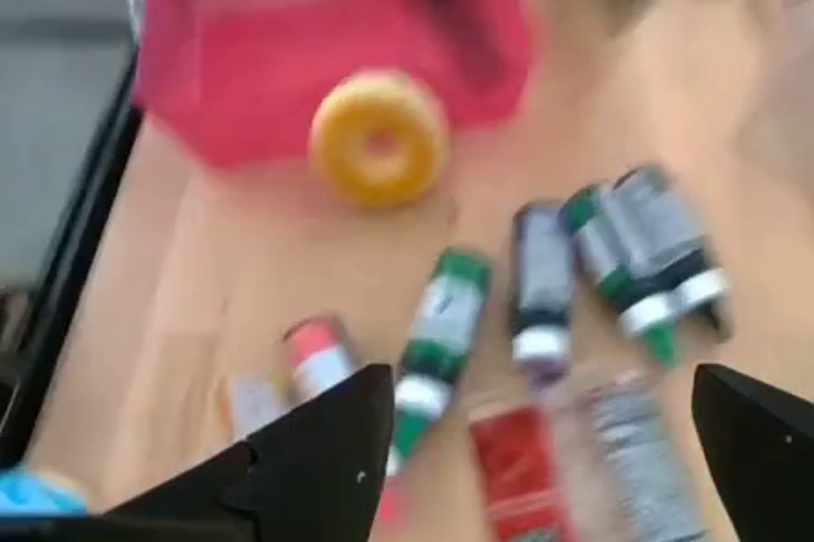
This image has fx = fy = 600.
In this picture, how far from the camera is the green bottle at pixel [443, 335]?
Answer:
32.3 centimeters.
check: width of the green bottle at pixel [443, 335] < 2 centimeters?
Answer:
No.
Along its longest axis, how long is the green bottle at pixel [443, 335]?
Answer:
12.9 centimeters.
